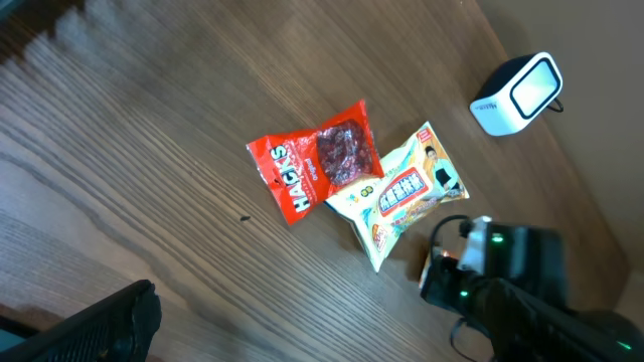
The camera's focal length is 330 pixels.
the yellow wipes pack approach depth from fingertips: 334mm
tool tip to the red foil packet: 319mm
the yellow wipes pack side relative to gripper (left/right): right
